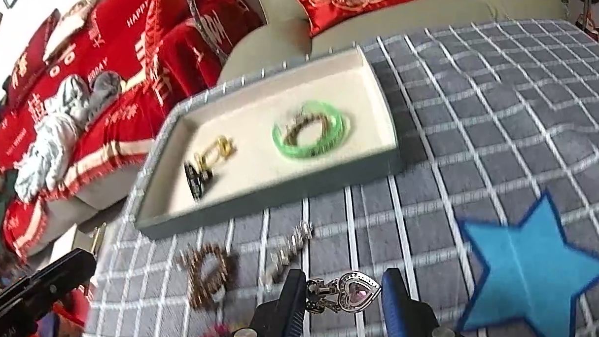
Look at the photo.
Q: If the blue star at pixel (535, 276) is struck on the side facing away from the silver heart pendant, which way does it get knocked from the camera's view, left or right?
A: left
Q: To make the silver heart pendant bump the blue star by a sideways shove, should the shove go leftward or rightward, as the camera sees it?
A: rightward
Q: In a vertically flipped version of this photo, is the grey checked cloth at pixel (507, 111) on the right or left?
A: right
